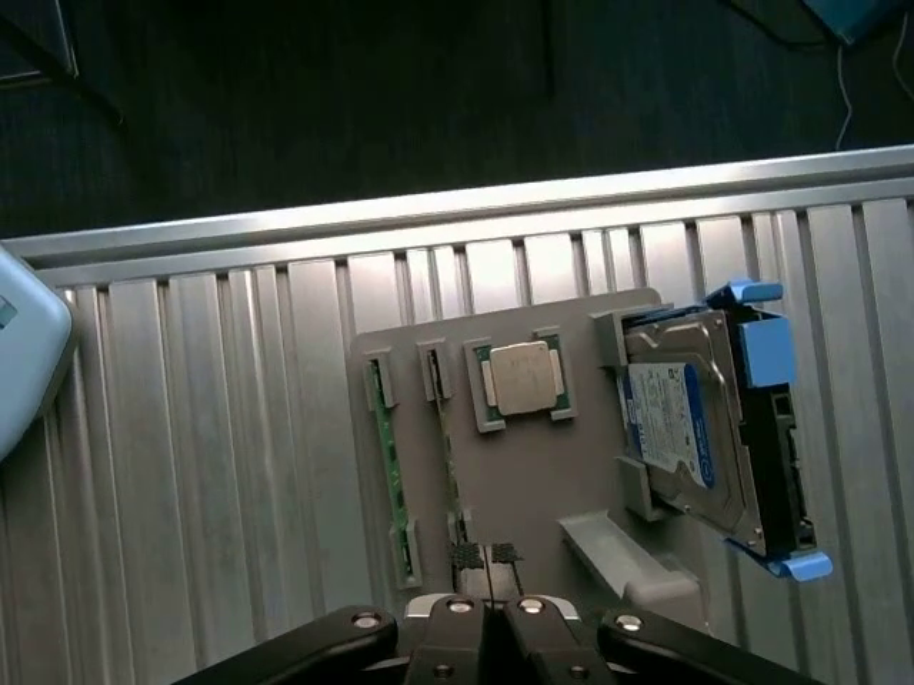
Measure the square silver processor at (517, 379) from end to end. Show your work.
Physical span ≈ 4.3 cm
Endpoints: (487, 385), (554, 372)
Apparent span = √((554 − 487)² + (385 − 372)²) = 68 px
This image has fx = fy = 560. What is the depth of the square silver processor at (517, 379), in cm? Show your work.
Distance from the camera = focal length × physical span ÷ apparent span = 560 × 4.3 ÷ 68 = 35.4 cm
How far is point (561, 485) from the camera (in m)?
0.367
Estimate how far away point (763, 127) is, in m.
1.293
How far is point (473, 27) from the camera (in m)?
1.276
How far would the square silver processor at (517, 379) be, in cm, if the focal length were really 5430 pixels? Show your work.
Distance from the camera = focal length × physical span ÷ apparent span = 5430 × 4.3 ÷ 68 = 343.4 cm
